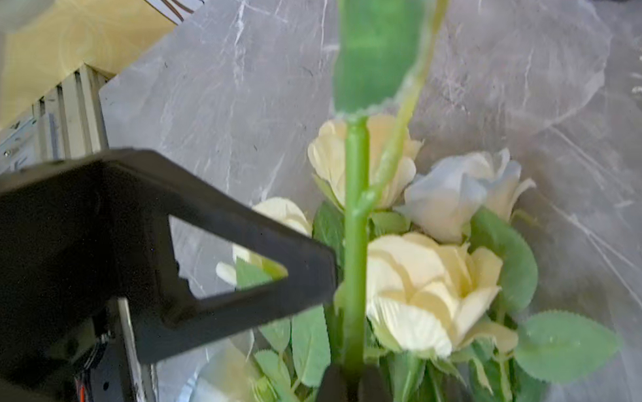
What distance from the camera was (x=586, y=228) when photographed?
0.28 meters

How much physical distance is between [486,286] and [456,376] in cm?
9.6

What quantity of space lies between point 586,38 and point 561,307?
0.18m

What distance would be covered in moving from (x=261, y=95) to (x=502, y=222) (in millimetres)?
265

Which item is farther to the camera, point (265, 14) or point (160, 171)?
point (265, 14)

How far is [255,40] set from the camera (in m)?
0.45

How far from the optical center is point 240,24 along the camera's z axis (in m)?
0.47

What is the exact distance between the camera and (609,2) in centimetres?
30.2

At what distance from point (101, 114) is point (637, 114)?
0.53 m

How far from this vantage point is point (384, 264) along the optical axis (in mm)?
228

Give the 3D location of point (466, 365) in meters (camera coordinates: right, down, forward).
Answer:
(0.092, 0.093, 0.287)

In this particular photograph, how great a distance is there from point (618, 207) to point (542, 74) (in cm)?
10.2

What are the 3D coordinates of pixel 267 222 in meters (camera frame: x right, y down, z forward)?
(-0.016, 0.005, 0.140)

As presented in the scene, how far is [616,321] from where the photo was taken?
0.26m

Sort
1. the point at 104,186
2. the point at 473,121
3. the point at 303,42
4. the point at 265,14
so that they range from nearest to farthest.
1. the point at 104,186
2. the point at 473,121
3. the point at 303,42
4. the point at 265,14

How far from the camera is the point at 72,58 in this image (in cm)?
55.2

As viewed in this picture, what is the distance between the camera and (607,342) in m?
0.23

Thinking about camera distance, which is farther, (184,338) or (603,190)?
(603,190)

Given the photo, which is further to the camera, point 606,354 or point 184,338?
point 606,354

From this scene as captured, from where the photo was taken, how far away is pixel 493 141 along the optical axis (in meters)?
0.32

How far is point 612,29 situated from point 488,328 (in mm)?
224

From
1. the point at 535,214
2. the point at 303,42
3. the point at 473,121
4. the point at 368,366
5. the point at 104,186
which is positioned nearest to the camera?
the point at 368,366

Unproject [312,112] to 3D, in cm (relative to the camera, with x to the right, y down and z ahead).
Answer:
(-0.6, -7.6, 39.2)
